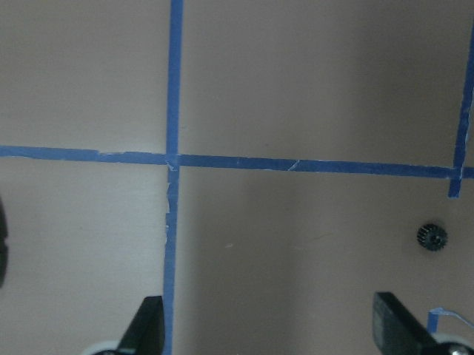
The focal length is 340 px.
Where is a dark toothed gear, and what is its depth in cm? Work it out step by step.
Position in the image: (432, 237)
Opposite edges: (418, 230), (445, 243)
Size in the image = √((445 - 418)² + (243 - 230)²) = 30 px
Actual size ≈ 2.5 cm
Distance = focal length × actual size / size in the image = 340 × 2.5 / 30 = 28.3 cm
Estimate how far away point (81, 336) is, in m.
0.32
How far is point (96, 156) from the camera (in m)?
0.29
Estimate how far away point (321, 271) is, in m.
0.31
